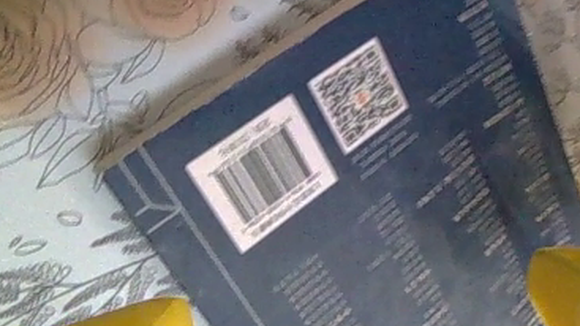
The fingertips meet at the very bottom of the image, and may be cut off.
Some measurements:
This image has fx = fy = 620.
The fingertips would draw level with the blue book @ (384, 241) after a forward move of 0.080 metres.
